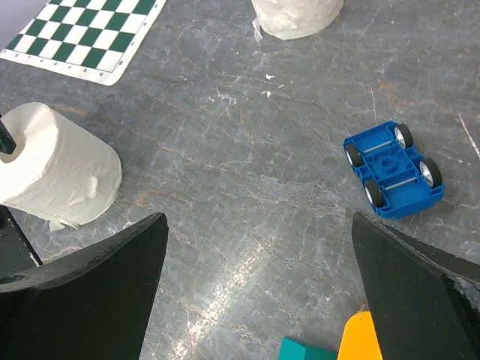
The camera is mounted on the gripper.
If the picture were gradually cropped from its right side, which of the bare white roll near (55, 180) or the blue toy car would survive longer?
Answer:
the bare white roll
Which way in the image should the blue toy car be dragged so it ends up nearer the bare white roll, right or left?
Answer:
left
